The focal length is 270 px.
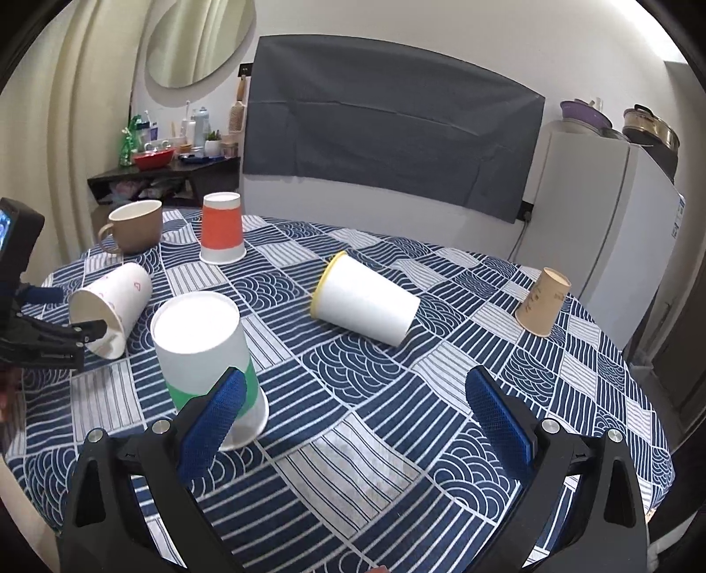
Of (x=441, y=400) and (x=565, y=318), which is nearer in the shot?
(x=441, y=400)

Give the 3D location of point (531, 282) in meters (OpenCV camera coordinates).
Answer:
(0.382, -0.022, 0.486)

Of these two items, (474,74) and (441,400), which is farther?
(474,74)

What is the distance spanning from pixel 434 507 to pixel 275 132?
110.1 centimetres

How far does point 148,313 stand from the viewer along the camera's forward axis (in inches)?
9.44

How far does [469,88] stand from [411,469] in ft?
3.658

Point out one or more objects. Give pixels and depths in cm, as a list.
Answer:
- yellow-rimmed white cup (362,303): 24.3 cm
- upside-down green-banded cup (207,347): 11.4 cm
- tan cup (542,300): 31.2 cm

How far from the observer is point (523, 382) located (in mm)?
246

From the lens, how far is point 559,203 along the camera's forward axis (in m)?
0.764

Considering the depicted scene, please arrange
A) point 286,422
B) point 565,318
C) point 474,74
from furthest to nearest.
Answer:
1. point 474,74
2. point 565,318
3. point 286,422

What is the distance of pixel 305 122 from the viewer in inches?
33.17

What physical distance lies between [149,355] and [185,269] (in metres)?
0.160

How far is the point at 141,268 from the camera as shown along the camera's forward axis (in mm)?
228

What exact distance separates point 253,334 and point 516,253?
1.168 meters

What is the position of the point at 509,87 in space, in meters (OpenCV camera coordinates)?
(0.611, -0.797, 0.691)

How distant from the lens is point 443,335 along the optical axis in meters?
0.299

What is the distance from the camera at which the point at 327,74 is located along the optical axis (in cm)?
74.1

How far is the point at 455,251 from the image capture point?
53.5 cm
